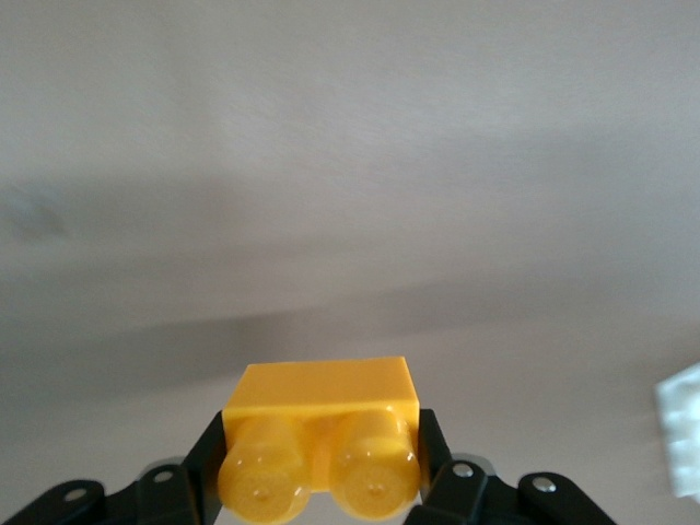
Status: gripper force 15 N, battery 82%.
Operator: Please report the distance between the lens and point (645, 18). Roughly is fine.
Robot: 0.27 m
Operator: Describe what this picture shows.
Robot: A yellow toy block with two round studs sits between black gripper fingers above a plain, pale grey surface, with part of a pale, shiny object at the right edge.
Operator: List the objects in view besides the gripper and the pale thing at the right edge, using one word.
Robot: Block
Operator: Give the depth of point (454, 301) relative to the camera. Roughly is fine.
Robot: 0.29 m
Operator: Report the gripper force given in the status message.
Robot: The gripper force is 15 N.
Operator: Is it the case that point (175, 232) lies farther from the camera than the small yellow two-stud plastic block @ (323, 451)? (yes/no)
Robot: yes
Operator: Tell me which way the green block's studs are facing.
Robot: It's yellow; its studs face the camera.
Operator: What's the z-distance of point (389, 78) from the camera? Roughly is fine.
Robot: 0.24 m
